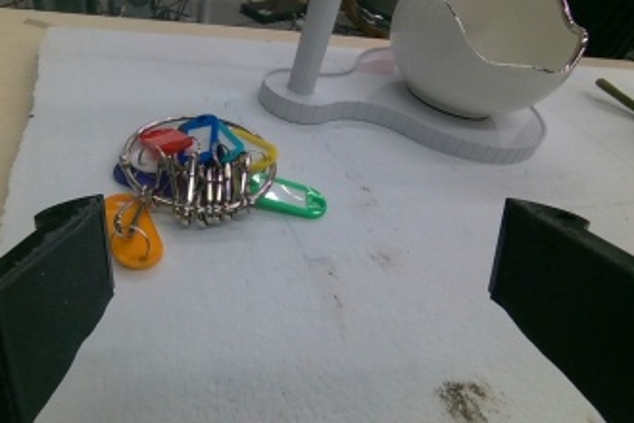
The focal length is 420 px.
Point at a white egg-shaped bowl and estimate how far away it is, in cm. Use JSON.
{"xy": [488, 41], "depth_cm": 36.2}
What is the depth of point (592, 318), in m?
0.070
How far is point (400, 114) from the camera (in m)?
0.316
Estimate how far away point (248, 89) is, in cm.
32.6
